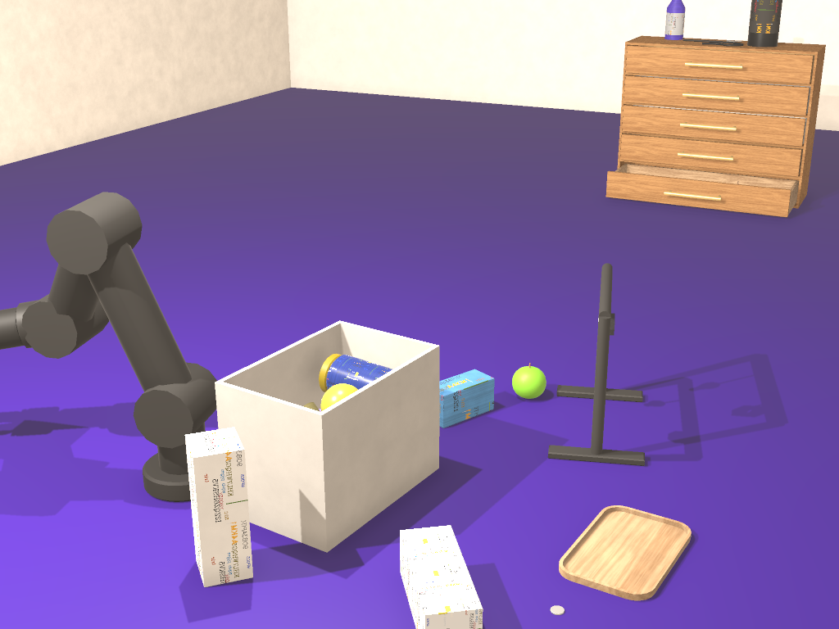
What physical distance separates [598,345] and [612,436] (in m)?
0.230

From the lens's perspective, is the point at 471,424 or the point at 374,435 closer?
the point at 374,435

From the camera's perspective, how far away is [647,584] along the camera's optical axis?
1.489m

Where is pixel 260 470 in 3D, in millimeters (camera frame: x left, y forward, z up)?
(233, 1596, -229)

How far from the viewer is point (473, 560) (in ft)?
5.082

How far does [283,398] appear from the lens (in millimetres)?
1728

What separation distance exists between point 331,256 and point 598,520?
141.6 centimetres

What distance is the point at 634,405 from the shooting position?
202.2 cm

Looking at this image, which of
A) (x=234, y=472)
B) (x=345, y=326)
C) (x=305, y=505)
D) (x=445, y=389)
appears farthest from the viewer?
(x=445, y=389)

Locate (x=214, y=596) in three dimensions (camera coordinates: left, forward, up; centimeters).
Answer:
(27.8, 147.1, -38.2)

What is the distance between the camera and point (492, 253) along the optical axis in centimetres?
289.8

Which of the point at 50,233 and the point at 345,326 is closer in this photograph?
the point at 50,233

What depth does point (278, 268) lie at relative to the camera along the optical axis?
2.787 meters

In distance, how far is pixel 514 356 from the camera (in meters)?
2.241

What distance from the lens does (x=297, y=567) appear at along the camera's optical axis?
1.535 m

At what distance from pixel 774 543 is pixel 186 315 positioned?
1.410 metres

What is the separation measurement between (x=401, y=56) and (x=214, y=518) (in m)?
4.012
